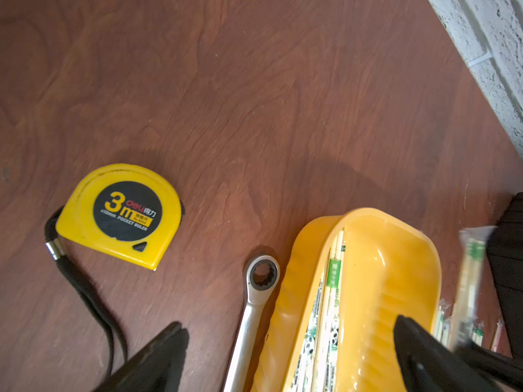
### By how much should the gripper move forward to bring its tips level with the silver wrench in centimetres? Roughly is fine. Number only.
8

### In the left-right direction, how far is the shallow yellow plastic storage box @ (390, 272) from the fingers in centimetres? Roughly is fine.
11 right

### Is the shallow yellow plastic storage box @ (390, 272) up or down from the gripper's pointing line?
down

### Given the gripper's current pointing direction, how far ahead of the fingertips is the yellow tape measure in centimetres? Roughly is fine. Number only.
5

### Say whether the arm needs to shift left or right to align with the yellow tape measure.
left

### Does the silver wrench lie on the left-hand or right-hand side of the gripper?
left

